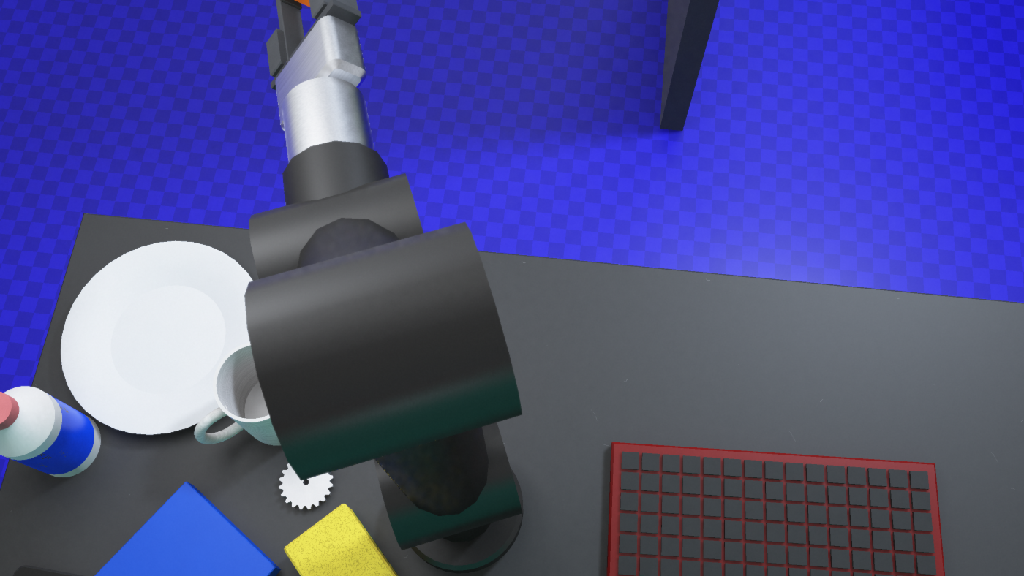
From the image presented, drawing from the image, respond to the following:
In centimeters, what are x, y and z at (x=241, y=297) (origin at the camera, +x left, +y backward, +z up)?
(27.3, -97.4, -1.0)

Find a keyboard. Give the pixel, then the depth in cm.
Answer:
(769, 514), 88.2 cm

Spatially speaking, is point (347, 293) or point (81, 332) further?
point (81, 332)

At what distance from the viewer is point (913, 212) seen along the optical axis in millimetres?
1816

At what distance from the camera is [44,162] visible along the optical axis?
6.205 feet

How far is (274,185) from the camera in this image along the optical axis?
1.863m

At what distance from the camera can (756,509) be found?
0.884m

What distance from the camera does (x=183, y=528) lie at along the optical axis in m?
0.883

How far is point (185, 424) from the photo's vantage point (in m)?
0.923

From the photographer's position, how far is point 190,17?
2.011 meters

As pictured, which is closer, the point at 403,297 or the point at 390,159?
the point at 403,297

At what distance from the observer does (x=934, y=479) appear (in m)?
0.894

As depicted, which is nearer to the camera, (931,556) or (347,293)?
(347,293)

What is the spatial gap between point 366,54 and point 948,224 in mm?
1180

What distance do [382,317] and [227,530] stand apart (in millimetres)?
588

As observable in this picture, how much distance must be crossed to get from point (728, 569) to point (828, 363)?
229 millimetres

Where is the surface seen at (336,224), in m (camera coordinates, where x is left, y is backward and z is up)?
(0.097, -0.534, 0.035)

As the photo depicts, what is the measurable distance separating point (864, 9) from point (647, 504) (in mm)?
1470
